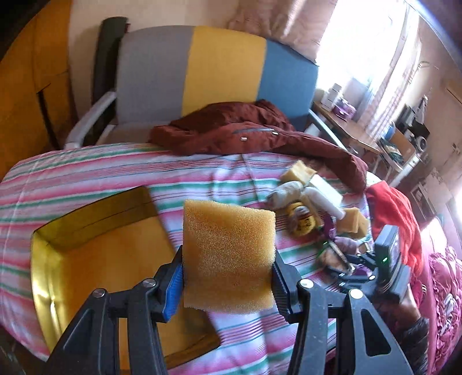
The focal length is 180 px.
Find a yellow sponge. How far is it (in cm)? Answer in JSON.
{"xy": [227, 256], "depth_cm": 9.6}
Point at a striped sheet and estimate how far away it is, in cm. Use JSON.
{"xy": [95, 170], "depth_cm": 34.5}
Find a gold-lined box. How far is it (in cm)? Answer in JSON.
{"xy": [95, 259], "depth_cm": 23.8}
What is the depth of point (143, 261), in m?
0.26
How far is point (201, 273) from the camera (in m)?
0.10
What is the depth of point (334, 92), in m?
0.92
